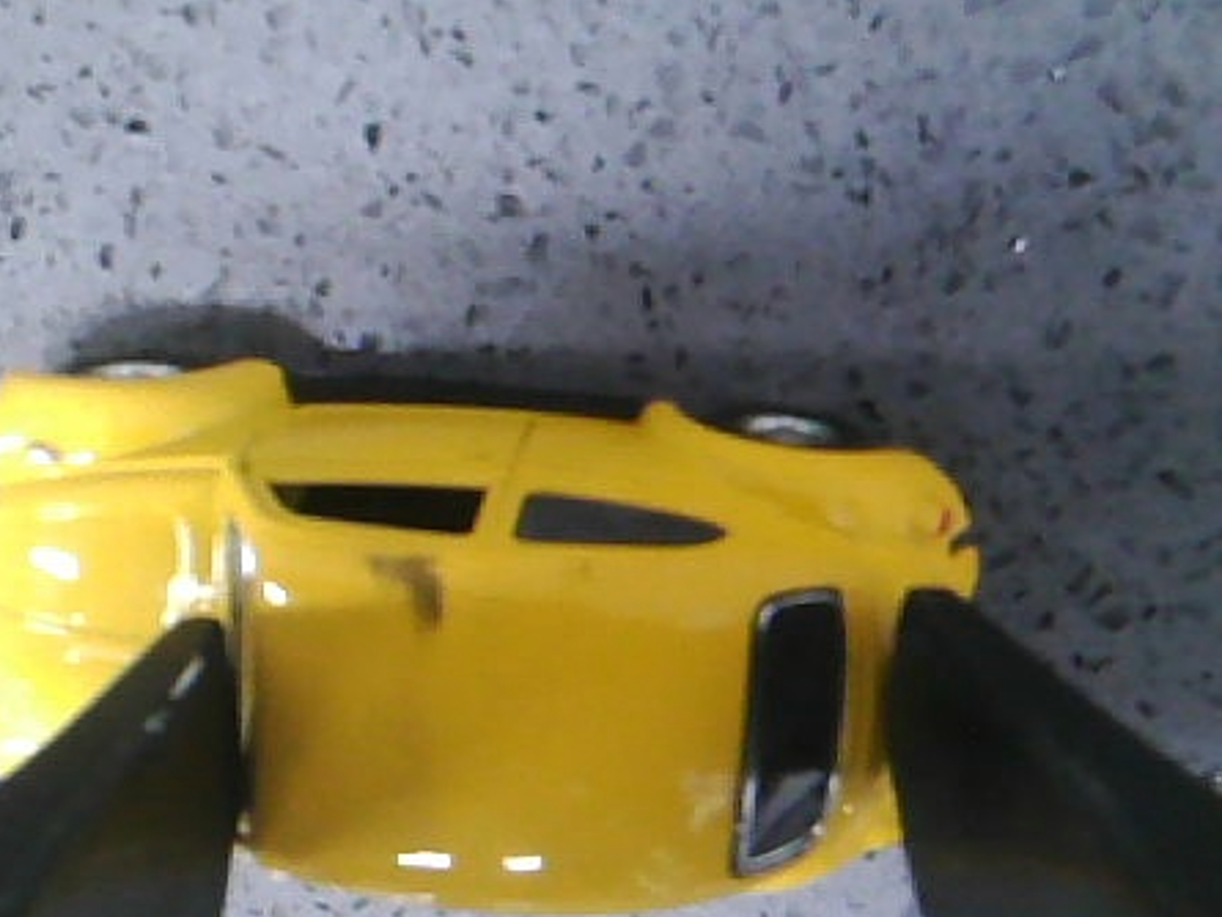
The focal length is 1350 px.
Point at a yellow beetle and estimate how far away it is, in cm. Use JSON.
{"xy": [558, 657], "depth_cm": 10.9}
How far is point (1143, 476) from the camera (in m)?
0.144
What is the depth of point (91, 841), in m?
0.082
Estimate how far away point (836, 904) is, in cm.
15.5
